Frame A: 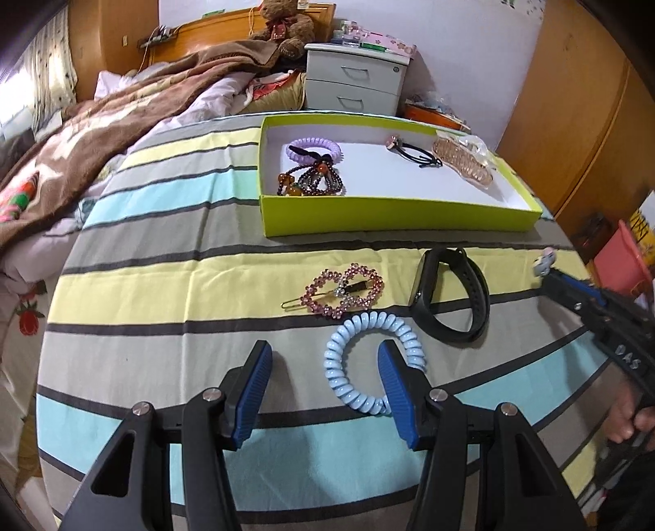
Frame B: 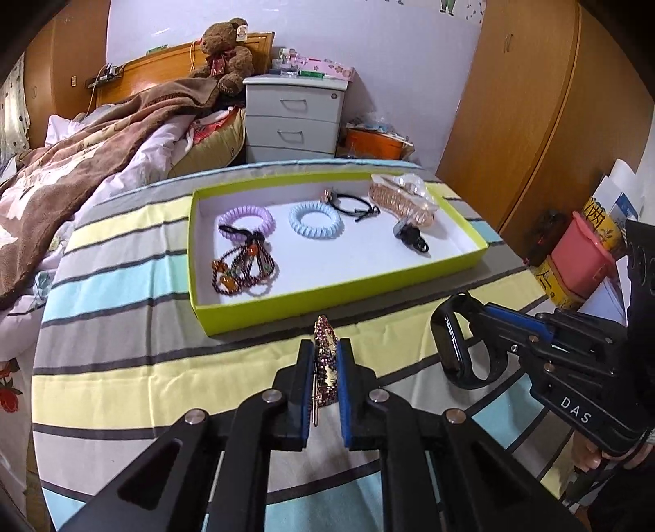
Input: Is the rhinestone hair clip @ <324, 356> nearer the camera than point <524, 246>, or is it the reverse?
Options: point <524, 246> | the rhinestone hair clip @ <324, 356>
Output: the rhinestone hair clip @ <324, 356>
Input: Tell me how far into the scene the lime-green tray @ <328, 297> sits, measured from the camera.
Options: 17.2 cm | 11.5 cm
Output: 17.2 cm
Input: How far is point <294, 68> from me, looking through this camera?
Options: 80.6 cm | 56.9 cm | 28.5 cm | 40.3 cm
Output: 80.6 cm
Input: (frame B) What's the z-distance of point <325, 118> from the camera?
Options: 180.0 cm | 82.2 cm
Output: 82.2 cm
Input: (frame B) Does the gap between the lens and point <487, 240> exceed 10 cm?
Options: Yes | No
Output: Yes
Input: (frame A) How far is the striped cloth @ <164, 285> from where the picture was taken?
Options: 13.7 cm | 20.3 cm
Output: 13.7 cm
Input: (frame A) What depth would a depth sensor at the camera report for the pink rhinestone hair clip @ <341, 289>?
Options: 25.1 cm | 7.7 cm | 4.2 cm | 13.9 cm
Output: 13.9 cm
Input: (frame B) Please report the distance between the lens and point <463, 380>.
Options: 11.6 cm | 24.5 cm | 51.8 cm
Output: 11.6 cm
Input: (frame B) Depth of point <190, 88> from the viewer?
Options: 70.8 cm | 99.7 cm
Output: 70.8 cm
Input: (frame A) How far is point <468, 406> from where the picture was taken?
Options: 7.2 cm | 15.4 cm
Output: 7.2 cm
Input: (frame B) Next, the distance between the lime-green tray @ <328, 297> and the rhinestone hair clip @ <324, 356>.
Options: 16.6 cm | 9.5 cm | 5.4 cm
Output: 5.4 cm
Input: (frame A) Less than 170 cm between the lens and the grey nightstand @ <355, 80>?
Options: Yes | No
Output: Yes
